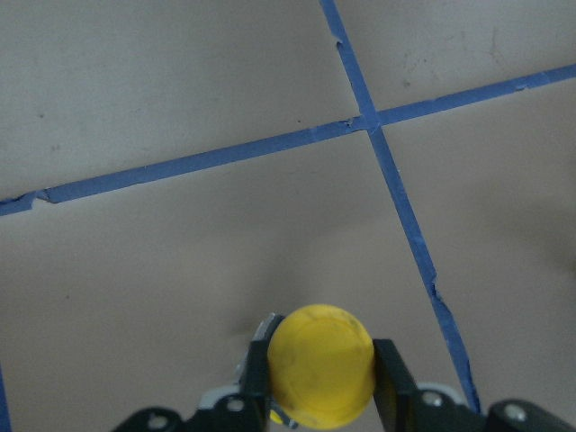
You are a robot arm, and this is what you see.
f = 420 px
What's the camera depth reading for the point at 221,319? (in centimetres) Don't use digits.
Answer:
twenty-three centimetres
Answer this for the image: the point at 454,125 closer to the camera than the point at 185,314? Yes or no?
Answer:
no
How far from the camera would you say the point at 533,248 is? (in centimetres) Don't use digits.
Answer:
twenty-six centimetres
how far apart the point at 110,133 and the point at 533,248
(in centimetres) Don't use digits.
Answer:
twenty-seven centimetres
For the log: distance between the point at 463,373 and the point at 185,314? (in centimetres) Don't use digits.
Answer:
sixteen centimetres
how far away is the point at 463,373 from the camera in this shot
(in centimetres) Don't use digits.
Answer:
twenty-four centimetres
